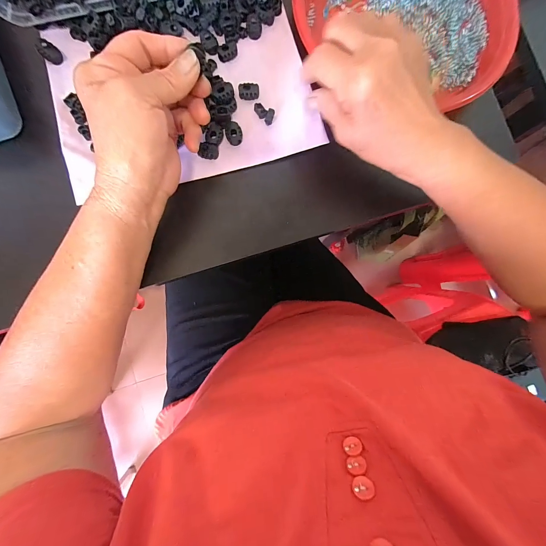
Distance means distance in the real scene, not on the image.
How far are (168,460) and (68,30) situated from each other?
423 millimetres

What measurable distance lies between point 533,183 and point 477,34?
0.207m

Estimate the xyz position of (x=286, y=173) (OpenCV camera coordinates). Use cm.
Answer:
(1.5, -10.6, 28.4)

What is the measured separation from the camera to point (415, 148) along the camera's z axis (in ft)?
0.664

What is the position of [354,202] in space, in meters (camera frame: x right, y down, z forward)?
(0.088, -0.075, 0.286)

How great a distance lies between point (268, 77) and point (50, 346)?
323 mm

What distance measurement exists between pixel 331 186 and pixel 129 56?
202 millimetres

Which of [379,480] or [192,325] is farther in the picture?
[192,325]

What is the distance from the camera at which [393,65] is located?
0.180 metres

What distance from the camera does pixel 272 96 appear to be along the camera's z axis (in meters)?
0.285

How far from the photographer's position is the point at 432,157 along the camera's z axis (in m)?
0.201

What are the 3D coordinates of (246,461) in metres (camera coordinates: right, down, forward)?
(-0.018, 0.126, 0.178)

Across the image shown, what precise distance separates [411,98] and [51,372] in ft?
1.096

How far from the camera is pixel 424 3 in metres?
0.300

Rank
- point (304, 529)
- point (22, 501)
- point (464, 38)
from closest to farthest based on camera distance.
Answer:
point (304, 529), point (22, 501), point (464, 38)

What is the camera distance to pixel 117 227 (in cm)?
19.7

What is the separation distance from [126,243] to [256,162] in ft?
0.505

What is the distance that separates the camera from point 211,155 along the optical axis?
0.275 meters

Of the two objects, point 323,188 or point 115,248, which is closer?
point 115,248

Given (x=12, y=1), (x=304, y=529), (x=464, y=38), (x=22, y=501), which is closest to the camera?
(x=304, y=529)

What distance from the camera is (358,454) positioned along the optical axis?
0.571 feet

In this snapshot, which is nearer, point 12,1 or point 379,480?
point 379,480

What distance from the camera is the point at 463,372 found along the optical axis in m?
0.221
